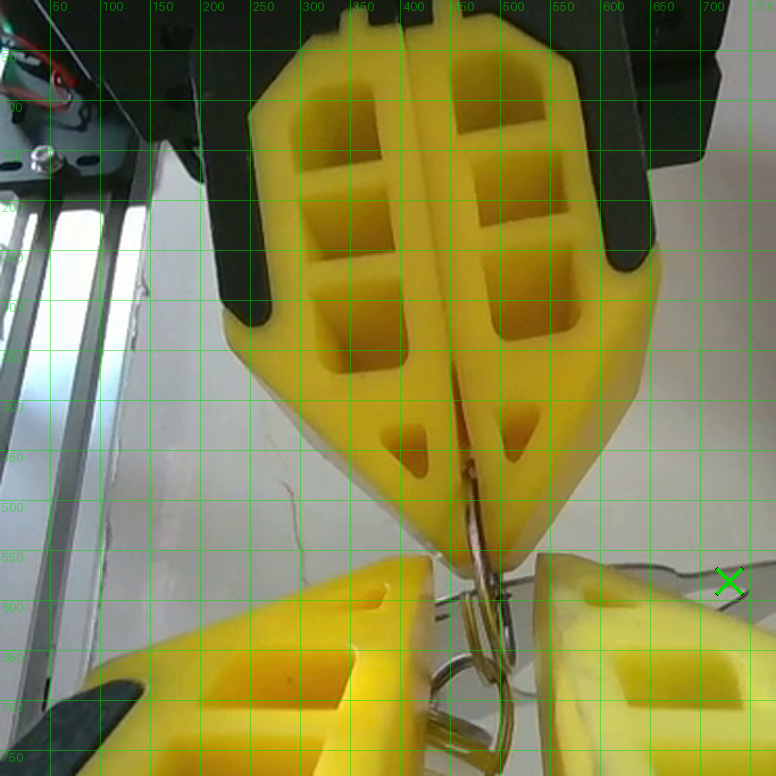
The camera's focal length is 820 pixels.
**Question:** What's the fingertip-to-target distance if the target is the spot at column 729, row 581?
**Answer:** 21.2 cm.

